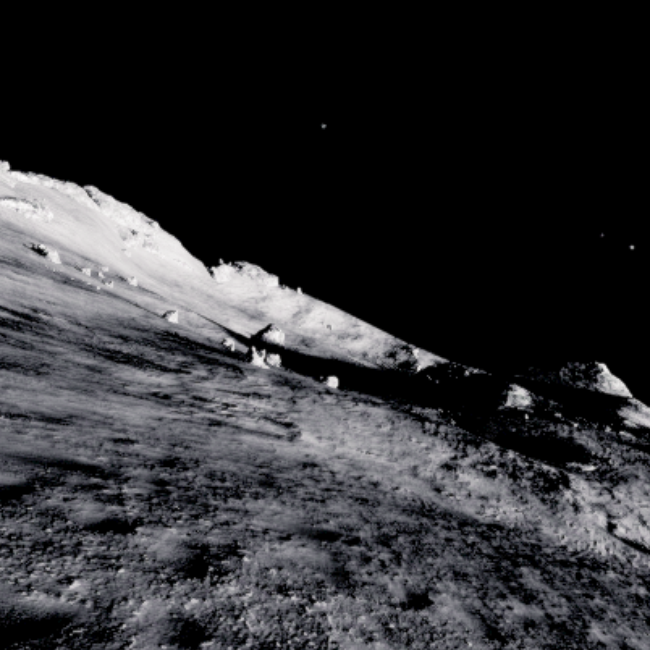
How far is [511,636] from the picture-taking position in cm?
722

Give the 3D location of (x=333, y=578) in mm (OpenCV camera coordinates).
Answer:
(136, 3222, 6933)

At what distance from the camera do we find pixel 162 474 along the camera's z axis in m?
8.79

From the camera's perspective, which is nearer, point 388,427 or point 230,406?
point 230,406

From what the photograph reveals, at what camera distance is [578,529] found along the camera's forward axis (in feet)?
70.7

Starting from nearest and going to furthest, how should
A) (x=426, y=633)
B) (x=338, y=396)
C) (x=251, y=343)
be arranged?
1. (x=426, y=633)
2. (x=338, y=396)
3. (x=251, y=343)

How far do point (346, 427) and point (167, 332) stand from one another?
761 inches

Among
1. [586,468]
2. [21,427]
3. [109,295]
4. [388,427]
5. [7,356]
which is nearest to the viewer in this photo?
[21,427]

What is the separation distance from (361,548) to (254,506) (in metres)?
1.88

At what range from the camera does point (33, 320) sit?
21.5 m

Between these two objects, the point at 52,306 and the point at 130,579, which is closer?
the point at 130,579

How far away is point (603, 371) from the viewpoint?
7365cm

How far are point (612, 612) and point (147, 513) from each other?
377 inches

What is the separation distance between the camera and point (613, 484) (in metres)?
34.0

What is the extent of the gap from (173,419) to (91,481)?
7.21 meters

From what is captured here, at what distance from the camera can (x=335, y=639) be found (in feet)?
17.3

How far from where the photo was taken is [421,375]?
7849 centimetres

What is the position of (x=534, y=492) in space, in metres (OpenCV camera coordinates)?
(9.96, 7.85, 24.78)

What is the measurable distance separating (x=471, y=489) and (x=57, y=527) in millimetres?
19388

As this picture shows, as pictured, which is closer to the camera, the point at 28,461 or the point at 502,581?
the point at 28,461

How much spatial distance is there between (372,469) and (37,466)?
13552 mm

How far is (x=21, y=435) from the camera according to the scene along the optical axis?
802cm

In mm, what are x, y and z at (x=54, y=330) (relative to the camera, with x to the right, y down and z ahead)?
(-10793, 160, 21339)
